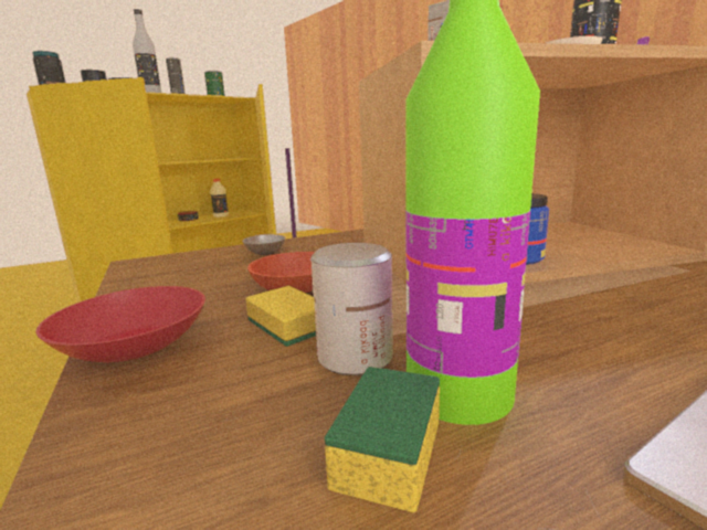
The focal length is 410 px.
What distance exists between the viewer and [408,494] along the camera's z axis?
0.23 meters

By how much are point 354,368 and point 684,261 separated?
2.023 feet

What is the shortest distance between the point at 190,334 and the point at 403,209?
32.9 centimetres

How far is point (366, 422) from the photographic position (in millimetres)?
251

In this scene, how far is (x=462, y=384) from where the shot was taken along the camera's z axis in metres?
0.30

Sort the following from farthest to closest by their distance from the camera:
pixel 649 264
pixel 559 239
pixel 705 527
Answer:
pixel 559 239, pixel 649 264, pixel 705 527

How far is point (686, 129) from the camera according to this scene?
67.1 centimetres

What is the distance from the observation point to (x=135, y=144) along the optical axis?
1227 millimetres

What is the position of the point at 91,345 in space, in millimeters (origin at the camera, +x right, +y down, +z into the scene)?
(-236, 72, 367)

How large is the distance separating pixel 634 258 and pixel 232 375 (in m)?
0.62

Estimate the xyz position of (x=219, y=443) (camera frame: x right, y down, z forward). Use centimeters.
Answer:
(-9.7, 12.9, 29.6)

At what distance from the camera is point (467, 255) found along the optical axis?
0.27 metres

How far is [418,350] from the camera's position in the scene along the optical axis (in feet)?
1.02

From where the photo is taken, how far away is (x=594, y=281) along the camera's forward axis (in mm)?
595

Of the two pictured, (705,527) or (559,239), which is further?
(559,239)

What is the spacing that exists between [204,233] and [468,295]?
179.1cm

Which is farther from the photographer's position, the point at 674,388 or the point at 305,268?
the point at 305,268

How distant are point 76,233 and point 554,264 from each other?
142.4cm

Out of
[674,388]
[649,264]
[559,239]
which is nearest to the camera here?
[674,388]

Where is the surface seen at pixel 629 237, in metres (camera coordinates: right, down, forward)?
(0.523, -0.051, 0.774)

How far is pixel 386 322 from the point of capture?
37.1 cm

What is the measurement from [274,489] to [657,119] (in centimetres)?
84.4
